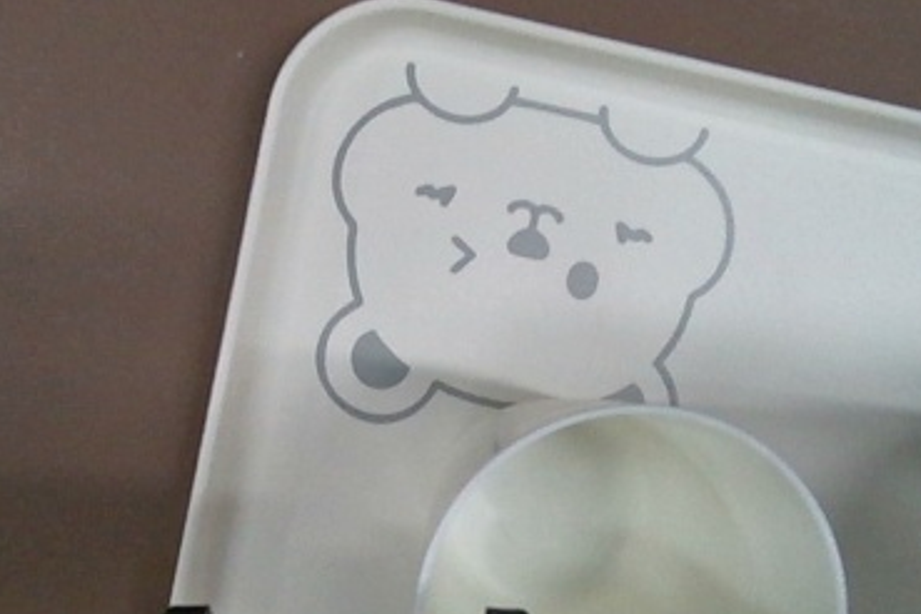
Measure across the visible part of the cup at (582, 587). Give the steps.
Physical size ≈ 9.1 cm
Opposite edges: (421, 581), (845, 597)
Apparent size = √((845 - 421)² + (597 - 581)²) = 424 px
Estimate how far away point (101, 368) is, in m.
0.246
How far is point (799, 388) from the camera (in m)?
0.252
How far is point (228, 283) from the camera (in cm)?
24.6
